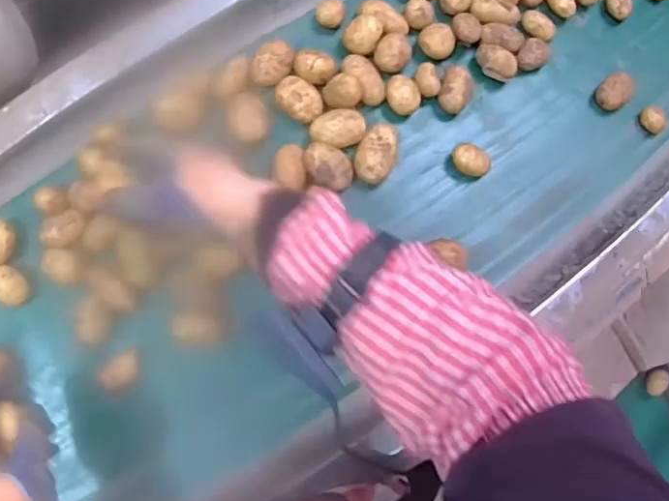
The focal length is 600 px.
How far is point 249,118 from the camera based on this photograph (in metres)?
0.573

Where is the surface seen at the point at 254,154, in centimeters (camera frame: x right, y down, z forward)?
(-7.5, -9.4, 57.3)

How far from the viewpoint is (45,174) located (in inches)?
21.88

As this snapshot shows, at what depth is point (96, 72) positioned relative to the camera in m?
0.535

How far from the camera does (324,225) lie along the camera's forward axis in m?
0.386

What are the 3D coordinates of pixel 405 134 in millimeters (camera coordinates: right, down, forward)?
(78, -122, 625)

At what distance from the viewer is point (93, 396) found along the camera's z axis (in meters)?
0.533

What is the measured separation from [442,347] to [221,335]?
0.836 feet

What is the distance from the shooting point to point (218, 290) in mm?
536

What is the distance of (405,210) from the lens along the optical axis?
61.8cm

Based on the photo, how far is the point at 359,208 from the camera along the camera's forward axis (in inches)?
24.24

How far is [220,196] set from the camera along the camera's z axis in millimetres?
424

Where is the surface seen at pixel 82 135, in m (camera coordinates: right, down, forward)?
(-0.245, -0.118, 0.549)
